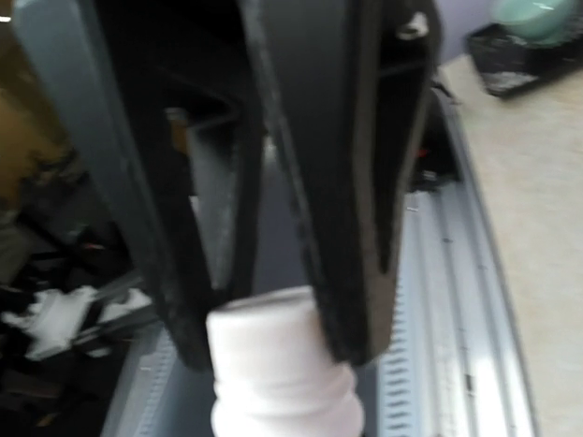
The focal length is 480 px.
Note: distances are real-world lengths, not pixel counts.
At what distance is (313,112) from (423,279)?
1.450 feet

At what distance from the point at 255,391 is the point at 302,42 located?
53 millimetres

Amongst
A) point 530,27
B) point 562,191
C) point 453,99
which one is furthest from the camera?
point 453,99

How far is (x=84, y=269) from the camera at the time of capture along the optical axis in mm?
2899

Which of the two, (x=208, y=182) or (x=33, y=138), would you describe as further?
(x=33, y=138)

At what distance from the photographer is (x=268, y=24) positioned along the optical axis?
0.202 feet

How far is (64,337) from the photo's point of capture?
85.6cm

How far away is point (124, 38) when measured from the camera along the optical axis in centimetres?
7.8

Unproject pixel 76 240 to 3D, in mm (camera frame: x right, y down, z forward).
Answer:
(-1502, 151, 3159)

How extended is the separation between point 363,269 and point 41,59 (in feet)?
0.219

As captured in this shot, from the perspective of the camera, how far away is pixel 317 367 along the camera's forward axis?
75 millimetres

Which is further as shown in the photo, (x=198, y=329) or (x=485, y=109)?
(x=485, y=109)

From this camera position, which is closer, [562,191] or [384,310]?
[384,310]

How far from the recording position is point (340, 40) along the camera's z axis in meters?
0.060

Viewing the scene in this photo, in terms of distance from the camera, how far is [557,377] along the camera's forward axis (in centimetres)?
32.9

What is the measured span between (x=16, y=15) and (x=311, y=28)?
0.189 ft

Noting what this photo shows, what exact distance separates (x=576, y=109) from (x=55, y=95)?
55.7 centimetres

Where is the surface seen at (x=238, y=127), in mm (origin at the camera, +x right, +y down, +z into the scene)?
(-13, -22, 115)

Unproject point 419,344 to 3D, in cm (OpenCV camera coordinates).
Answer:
(11.9, 11.8, 42.9)

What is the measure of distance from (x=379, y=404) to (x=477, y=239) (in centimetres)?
19.2

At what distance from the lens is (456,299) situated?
0.437 metres

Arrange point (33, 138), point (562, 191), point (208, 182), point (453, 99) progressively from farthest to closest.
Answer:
point (33, 138)
point (453, 99)
point (562, 191)
point (208, 182)

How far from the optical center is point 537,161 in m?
0.480
